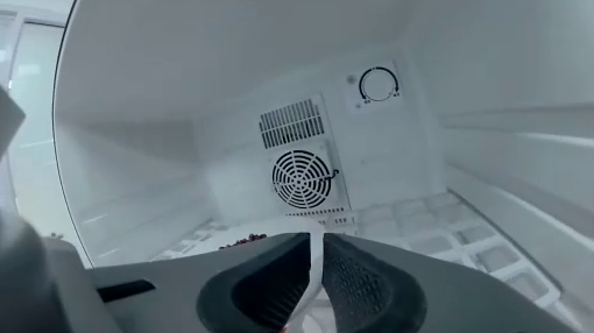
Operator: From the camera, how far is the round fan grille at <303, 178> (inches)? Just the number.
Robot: 8.7
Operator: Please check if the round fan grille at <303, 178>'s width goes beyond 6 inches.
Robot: Nope.
